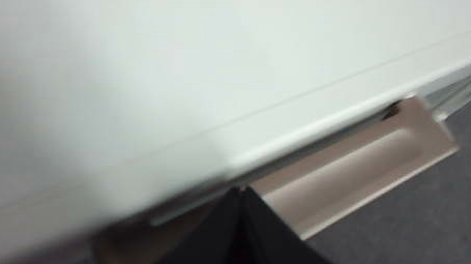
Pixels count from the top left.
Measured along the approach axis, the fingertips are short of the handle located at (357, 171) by 4.3 centimeters.
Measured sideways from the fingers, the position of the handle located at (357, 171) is 4.0 centimeters to the right.
